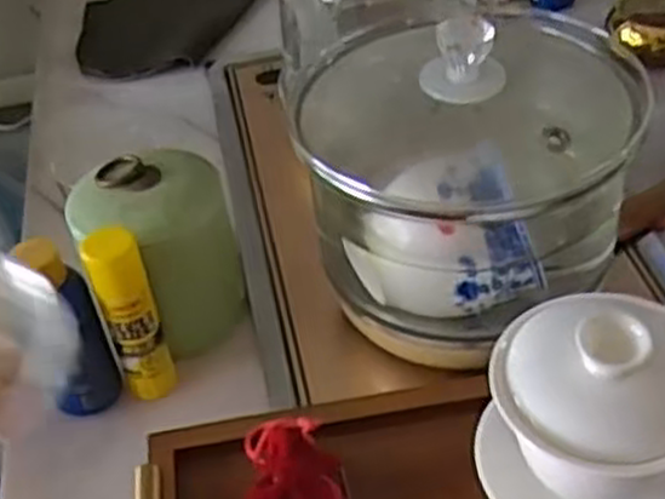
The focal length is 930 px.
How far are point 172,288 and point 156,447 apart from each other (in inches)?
3.16

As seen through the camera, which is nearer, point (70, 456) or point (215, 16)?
point (70, 456)

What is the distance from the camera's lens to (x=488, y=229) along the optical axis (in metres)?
0.410

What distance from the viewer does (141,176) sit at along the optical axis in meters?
0.460

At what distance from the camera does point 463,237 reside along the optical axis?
0.408 meters

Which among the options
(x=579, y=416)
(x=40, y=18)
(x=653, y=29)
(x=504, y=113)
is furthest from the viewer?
(x=40, y=18)

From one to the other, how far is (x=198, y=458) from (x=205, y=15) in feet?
1.453

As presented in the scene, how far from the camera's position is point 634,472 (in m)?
0.334

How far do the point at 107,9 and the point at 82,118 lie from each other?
0.147 metres

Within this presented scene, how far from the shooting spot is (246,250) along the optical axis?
547 millimetres

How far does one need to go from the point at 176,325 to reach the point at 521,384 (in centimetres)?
19.0

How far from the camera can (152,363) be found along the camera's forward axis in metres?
0.459

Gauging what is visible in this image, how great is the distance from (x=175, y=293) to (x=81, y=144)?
9.24 inches

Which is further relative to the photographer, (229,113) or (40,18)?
(40,18)

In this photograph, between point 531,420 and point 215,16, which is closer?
point 531,420

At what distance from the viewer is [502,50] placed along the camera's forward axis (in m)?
0.472

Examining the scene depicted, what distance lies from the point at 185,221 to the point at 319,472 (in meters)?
0.140

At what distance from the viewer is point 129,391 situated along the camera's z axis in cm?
47.6

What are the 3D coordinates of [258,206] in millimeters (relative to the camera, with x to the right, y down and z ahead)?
(-46, -27, 581)

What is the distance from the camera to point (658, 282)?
1.646 feet

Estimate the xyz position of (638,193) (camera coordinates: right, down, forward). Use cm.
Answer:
(17.8, -3.3, 55.0)

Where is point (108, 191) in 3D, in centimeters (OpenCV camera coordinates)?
(-11.0, -2.8, 45.7)

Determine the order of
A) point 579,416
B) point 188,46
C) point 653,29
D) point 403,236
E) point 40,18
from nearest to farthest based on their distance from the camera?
point 579,416 → point 403,236 → point 653,29 → point 188,46 → point 40,18
